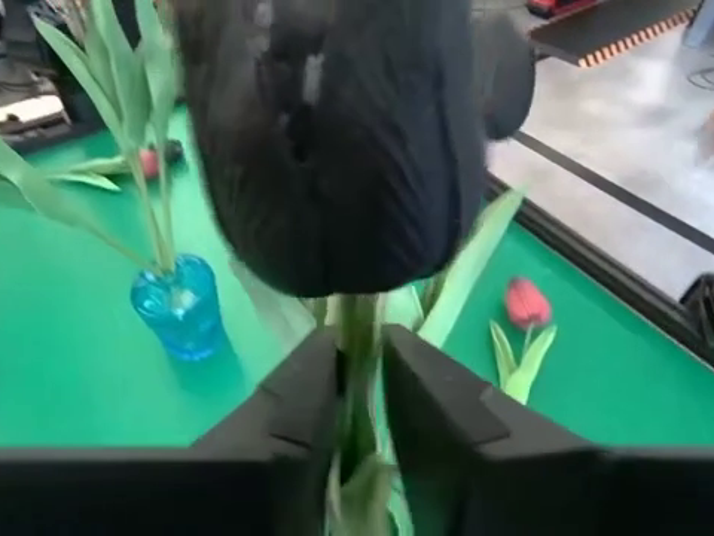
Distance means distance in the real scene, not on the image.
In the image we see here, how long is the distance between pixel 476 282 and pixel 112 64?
0.372 m

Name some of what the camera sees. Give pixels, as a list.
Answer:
- thin green stem (353, 371)

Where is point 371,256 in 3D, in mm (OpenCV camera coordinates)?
(2, -2, 74)

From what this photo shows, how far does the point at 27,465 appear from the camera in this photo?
0.032 meters

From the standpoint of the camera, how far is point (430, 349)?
90 mm

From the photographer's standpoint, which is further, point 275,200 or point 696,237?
point 696,237

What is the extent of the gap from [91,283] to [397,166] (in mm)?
517

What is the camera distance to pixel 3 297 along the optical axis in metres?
0.482

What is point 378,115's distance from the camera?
0.213 ft

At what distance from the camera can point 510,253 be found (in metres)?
0.526

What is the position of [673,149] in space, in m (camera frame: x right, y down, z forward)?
(1.254, -0.471, 2.010)

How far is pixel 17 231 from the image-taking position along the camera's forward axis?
552 millimetres

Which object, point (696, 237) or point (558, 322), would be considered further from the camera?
point (696, 237)

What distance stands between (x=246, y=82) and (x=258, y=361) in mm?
390

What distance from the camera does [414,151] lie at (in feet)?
0.224

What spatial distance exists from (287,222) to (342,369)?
3.9 centimetres

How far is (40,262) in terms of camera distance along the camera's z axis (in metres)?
0.516

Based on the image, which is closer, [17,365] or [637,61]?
[17,365]
